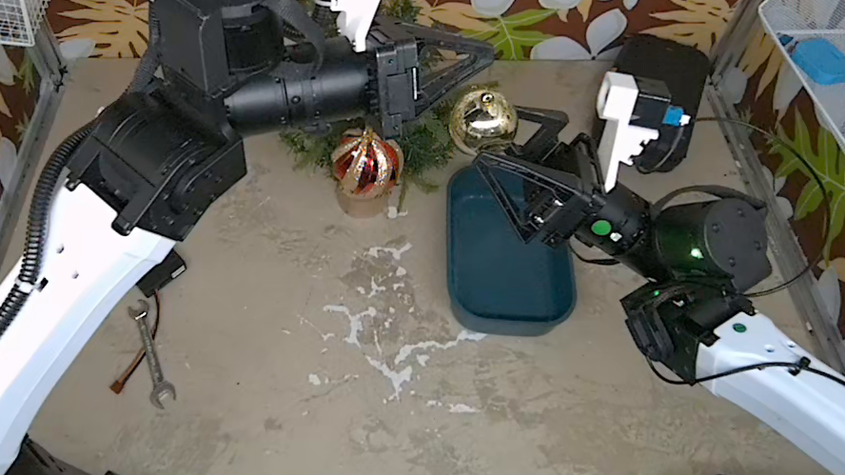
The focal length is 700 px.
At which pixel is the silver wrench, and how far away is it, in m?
(138, 309), 0.939 m
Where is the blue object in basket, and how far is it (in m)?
(822, 58), 0.880 m
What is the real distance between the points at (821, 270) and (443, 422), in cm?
61.1
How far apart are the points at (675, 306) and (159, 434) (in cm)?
61.0
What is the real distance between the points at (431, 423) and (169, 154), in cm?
60.0
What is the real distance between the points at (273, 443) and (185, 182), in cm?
55.8
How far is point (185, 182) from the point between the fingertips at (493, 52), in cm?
23.8
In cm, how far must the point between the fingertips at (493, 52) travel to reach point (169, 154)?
24.0
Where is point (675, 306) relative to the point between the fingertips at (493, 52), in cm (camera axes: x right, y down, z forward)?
16.8, 20.3, 8.1
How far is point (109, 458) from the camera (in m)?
0.831
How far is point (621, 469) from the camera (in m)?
0.825
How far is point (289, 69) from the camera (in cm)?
45.1
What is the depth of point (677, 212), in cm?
54.6
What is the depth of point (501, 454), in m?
0.835
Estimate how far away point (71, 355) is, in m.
0.421
